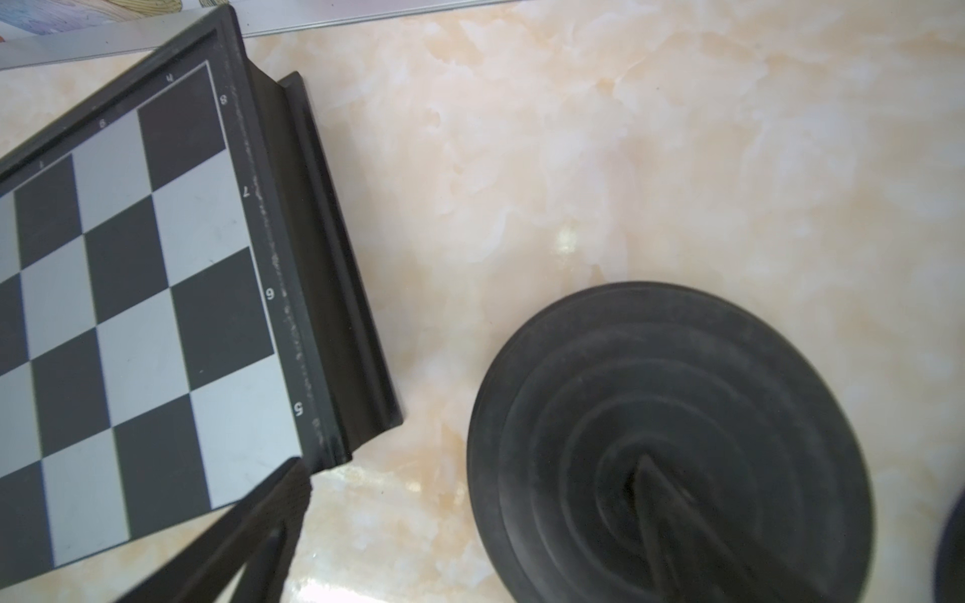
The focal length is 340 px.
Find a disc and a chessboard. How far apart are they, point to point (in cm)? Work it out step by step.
Disc: at (641, 367), depth ~ 10.4 cm
Chessboard: at (169, 371), depth ~ 11.8 cm
Offset in the image plane ~ 15.9 cm
Depth offset = 11.8 - 10.4 = 1.4 cm
Straight-line distance = sqrt(offset in the image plane**2 + depth offset**2) = sqrt(15.9**2 + 1.4**2) = 16.0 cm
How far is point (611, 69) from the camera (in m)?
0.129
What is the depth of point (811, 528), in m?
0.092
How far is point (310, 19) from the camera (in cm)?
15.5
